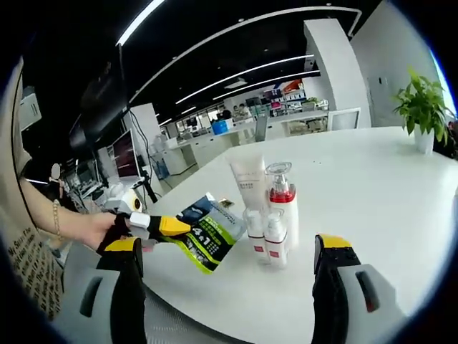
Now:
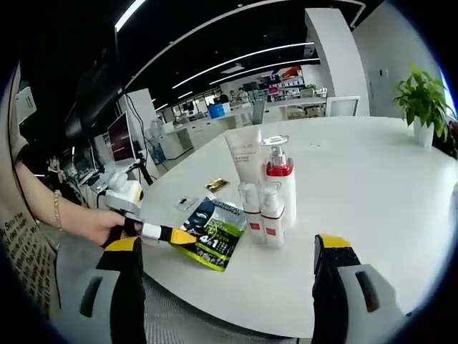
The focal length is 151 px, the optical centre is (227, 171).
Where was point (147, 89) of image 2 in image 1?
[150, 104]
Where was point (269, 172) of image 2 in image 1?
[272, 198]
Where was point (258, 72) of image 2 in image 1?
[260, 87]
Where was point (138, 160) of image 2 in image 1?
[143, 178]
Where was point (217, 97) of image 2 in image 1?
[220, 112]
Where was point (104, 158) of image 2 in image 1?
[107, 171]
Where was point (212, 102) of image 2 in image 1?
[215, 117]
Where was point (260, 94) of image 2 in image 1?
[262, 109]
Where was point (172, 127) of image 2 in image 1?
[175, 143]
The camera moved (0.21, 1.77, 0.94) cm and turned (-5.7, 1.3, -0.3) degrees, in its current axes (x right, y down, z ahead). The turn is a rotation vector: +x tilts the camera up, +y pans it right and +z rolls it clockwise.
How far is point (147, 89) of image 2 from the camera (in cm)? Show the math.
Match in image 1: (150, 104)
Lens distortion: too large to triangulate
Depth ≈ 375.6 cm
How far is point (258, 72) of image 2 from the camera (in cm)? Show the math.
Match in image 1: (260, 87)
Lens distortion: too large to triangulate
Depth ≈ 474.4 cm
